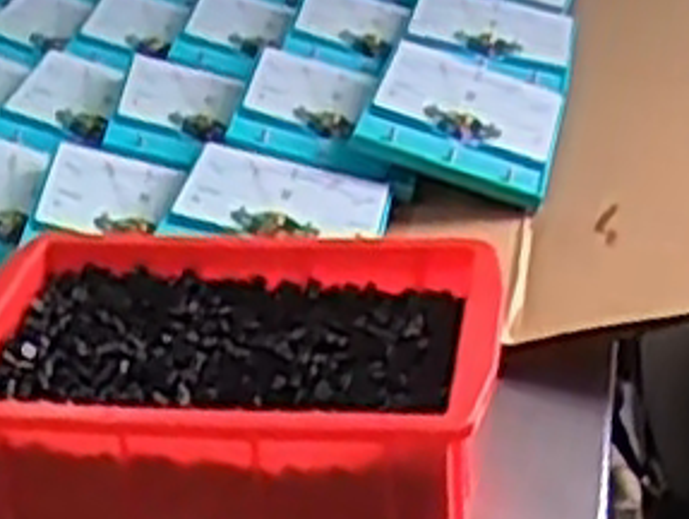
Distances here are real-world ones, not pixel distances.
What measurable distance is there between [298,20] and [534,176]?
8.02 inches

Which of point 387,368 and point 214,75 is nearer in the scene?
point 387,368

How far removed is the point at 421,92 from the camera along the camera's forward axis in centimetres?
76.3

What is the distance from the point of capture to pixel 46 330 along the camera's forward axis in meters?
0.583

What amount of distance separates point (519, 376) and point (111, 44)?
0.360 meters

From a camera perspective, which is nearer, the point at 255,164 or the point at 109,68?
the point at 255,164

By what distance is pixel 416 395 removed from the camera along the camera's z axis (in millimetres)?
543

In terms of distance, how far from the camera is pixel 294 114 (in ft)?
2.508

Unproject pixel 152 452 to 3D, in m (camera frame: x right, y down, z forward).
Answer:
(-0.066, 0.067, 0.514)

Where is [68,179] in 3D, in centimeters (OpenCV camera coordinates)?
(-12.8, -3.7, 68.7)

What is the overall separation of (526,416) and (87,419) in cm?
18.4

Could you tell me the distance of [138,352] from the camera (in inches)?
22.75

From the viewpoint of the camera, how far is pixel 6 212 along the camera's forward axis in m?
0.688

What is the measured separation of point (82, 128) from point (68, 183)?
0.094 m

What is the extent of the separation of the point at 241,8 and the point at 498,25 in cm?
15.9

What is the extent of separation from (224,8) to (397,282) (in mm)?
367

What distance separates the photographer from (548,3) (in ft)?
3.075

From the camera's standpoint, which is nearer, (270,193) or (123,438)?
(123,438)

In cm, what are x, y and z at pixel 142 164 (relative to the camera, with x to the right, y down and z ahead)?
(-9.8, -4.6, 72.1)

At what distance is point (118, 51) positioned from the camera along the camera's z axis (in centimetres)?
83.8

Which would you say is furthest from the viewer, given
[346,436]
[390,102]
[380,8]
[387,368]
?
[380,8]

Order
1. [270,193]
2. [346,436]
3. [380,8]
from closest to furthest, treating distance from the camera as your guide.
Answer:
[346,436]
[270,193]
[380,8]

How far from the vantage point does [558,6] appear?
3.077ft
